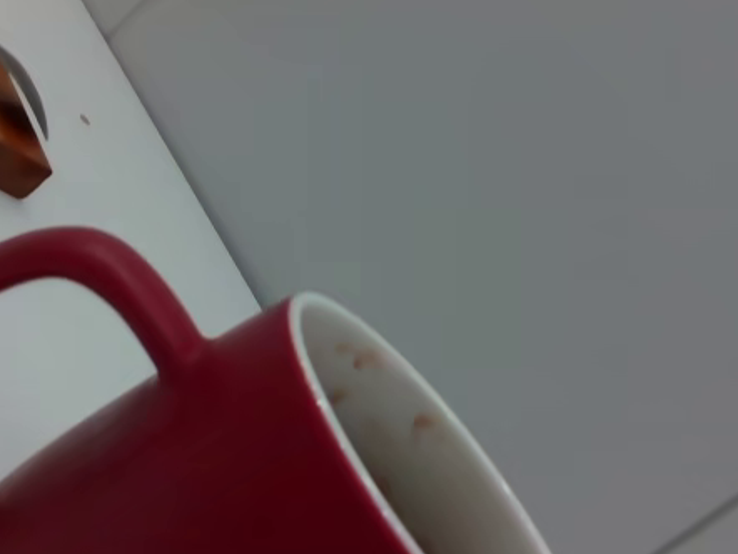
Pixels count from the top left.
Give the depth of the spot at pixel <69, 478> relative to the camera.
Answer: 140 mm
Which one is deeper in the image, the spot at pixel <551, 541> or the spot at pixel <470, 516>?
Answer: the spot at pixel <551, 541>
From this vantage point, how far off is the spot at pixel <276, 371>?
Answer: 132 mm
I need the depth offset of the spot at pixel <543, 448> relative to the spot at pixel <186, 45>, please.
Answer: -146 mm
